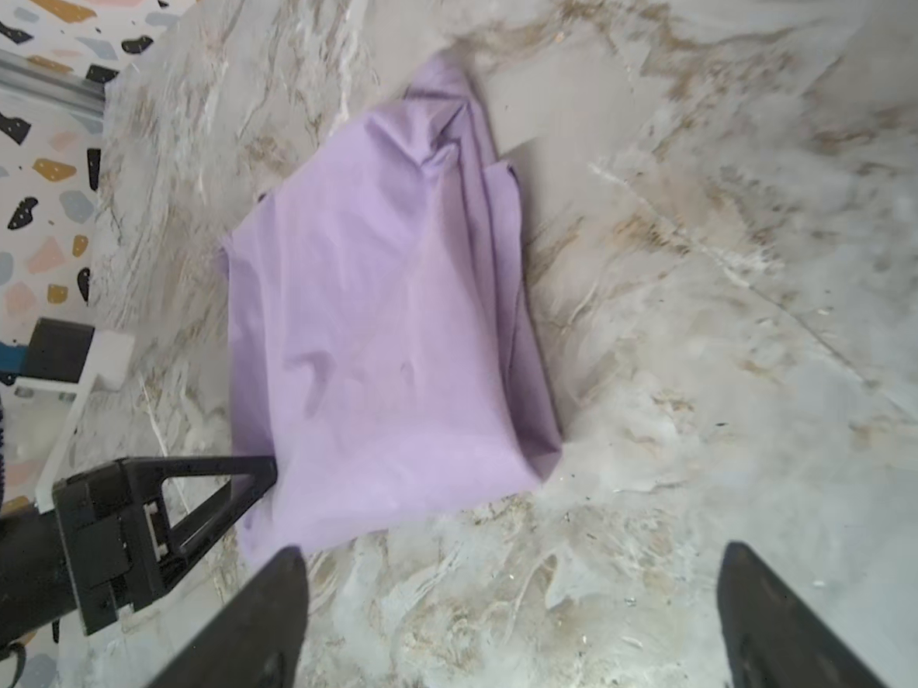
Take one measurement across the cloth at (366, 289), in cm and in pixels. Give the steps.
Actual span ~ 20.4 cm
Edges: (341, 128), (404, 521)
Apparent span = sqrt((404 - 341)**2 + (521 - 128)**2) = 398 px
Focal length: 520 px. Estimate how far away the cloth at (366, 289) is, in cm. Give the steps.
Distance from the camera = focal length * actual span / apparent span = 520 * 20.4 / 398 = 26.7 cm
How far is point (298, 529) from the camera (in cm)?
28.2
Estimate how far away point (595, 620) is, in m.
0.21
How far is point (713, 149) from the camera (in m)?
0.21
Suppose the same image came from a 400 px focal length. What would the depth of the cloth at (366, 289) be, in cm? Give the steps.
Distance from the camera = focal length * actual span / apparent span = 400 * 20.4 / 398 = 20.5 cm
